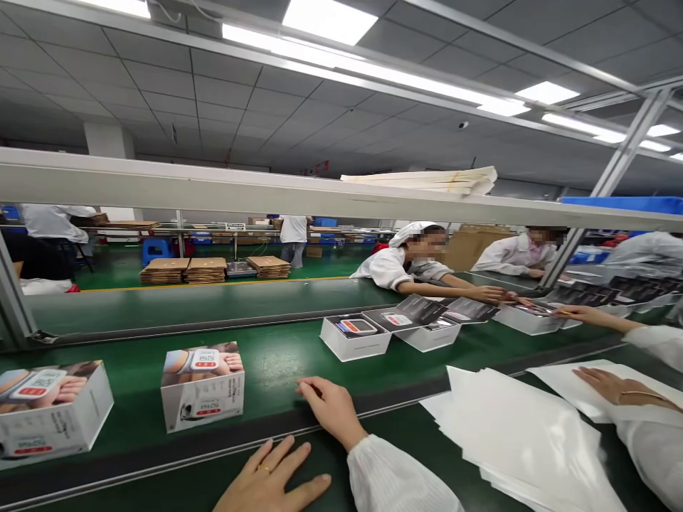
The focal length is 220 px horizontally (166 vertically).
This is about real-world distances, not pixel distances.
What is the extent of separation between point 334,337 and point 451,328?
343mm

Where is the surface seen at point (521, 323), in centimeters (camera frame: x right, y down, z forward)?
(60.5, 31.6, 96.5)

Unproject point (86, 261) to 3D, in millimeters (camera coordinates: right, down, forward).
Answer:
(-3899, 106, 2616)

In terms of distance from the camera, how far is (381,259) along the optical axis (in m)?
1.277

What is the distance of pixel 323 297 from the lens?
116.0 cm

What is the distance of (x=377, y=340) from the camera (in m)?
0.609

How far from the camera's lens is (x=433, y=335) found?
2.232 feet

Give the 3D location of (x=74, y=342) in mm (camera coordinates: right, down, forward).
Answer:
(-633, 282, 396)

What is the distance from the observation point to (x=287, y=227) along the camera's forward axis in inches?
131.63

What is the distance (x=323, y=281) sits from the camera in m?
1.165

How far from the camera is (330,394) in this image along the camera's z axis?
38.4 cm

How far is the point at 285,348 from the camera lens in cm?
58.6

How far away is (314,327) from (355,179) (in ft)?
1.744

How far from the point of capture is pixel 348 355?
1.891 ft

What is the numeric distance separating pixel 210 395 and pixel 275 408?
0.169 metres
